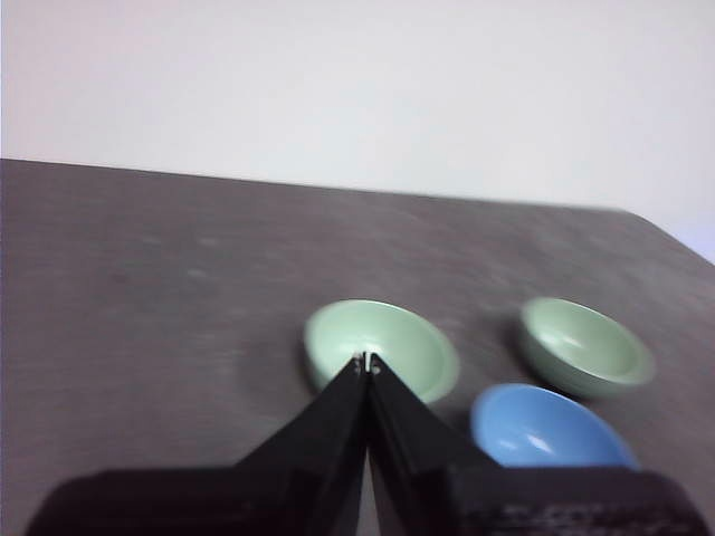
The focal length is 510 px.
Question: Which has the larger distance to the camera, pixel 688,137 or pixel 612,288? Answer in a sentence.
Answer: It would be pixel 688,137.

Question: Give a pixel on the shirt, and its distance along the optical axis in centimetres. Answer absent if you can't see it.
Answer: absent

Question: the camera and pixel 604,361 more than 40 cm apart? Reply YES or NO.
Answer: YES.

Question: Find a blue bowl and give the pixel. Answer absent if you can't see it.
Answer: 547,424

